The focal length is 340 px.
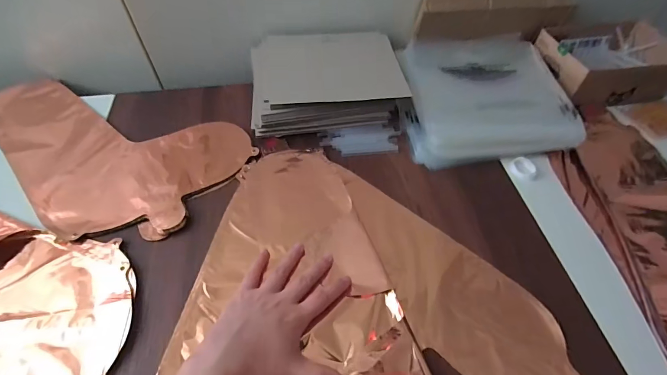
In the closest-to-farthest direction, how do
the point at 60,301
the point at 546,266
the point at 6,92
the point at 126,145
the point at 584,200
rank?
the point at 60,301 → the point at 546,266 → the point at 584,200 → the point at 126,145 → the point at 6,92

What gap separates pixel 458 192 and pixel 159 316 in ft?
1.227

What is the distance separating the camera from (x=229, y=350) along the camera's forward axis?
0.915 ft

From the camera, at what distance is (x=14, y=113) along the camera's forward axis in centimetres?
51.9

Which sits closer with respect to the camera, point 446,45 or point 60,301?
point 60,301

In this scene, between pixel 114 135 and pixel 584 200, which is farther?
pixel 114 135

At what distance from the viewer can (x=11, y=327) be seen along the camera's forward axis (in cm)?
32.5

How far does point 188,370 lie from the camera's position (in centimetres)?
26.5

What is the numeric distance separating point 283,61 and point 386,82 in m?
0.166

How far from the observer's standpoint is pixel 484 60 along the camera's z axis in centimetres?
55.2

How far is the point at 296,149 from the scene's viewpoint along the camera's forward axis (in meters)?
0.486

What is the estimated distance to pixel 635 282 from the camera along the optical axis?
374 mm

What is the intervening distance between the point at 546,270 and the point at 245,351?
33.0 centimetres

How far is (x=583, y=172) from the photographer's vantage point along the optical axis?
18.40 inches

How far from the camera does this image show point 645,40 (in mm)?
576

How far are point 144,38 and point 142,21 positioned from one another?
2.6 centimetres

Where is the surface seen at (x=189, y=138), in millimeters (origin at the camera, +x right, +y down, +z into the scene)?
(-208, -71, 494)

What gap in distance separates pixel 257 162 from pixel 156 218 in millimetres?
145

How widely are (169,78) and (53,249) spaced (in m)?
0.348

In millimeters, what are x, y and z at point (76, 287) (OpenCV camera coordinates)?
(-271, 106, 354)

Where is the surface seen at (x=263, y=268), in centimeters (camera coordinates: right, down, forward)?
(-7.7, 8.9, 37.2)

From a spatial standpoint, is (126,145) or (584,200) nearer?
(584,200)

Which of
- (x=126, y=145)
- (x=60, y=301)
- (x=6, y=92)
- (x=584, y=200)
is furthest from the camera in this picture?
(x=6, y=92)
